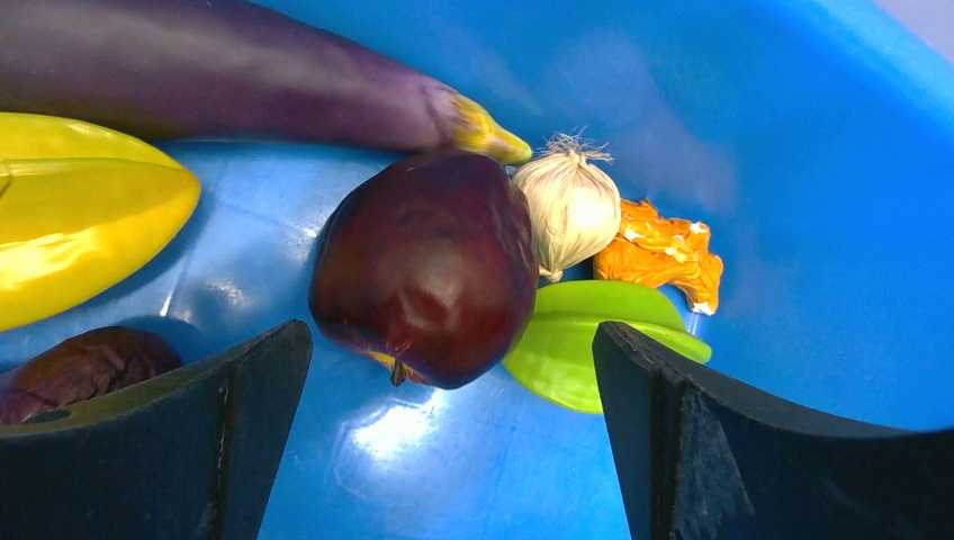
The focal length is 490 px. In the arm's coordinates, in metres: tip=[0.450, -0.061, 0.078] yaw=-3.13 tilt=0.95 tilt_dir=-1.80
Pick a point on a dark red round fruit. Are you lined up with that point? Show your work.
Dark red round fruit: at (429, 264)
Spot straight below the gripper: (450, 331)
Offset right in the picture: about -0.009 m
Offset up in the picture: about 0.019 m
Picture right, in the arm's axes = (cos(yaw), sin(yaw)) = (cos(-3.13), sin(-3.13)) = (-1.000, -0.012)
Picture up, in the arm's axes = (-sin(yaw), cos(yaw)) = (0.012, -1.000)
Move = offset right * picture right + offset up * picture up = -0.009 * (-1.000, -0.012) + 0.019 * (0.012, -1.000) = (0.009, -0.019) m
Target = tip + move = (0.450, -0.061) + (0.009, -0.019) = (0.459, -0.080) m
Distance to move = sqrt(0.009^2 + (-0.019)^2) = 0.021 m
Lined up (within 0.02 m)? 0.021 >= 0.02, so no
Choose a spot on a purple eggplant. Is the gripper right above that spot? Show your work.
Purple eggplant: at (225, 68)
Spot straight below the gripper: (450, 331)
Offset right in the picture: about -0.065 m
Offset up in the picture: about 0.079 m
Picture right, in the arm's axes = (cos(yaw), sin(yaw)) = (cos(-3.13), sin(-3.13)) = (-1.000, -0.012)
Picture up, in the arm's axes = (-sin(yaw), cos(yaw)) = (0.012, -1.000)
Move = offset right * picture right + offset up * picture up = -0.065 * (-1.000, -0.012) + 0.079 * (0.012, -1.000) = (0.066, -0.078) m
Target = tip + move = (0.450, -0.061) + (0.066, -0.078) = (0.516, -0.139) m
Distance to move = sqrt(0.066^2 + (-0.078)^2) = 0.102 m
Lined up (within 0.02 m)? 0.102 >= 0.02, so no
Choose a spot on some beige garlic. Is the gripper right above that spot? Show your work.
Beige garlic: at (573, 208)
Spot straight below the gripper: (450, 331)
Offset right in the picture: about 0.056 m
Offset up in the picture: about 0.043 m
Picture right, in the arm's axes = (cos(yaw), sin(yaw)) = (cos(-3.13), sin(-3.13)) = (-1.000, -0.012)
Picture up, in the arm's axes = (-sin(yaw), cos(yaw)) = (0.012, -1.000)
Move = offset right * picture right + offset up * picture up = 0.056 * (-1.000, -0.012) + 0.043 * (0.012, -1.000) = (-0.055, -0.044) m
Target = tip + move = (0.450, -0.061) + (-0.055, -0.044) = (0.395, -0.105) m
Distance to move = sqrt((-0.055)^2 + (-0.044)^2) = 0.070 m
Lined up (within 0.02 m)? 0.070 >= 0.02, so no
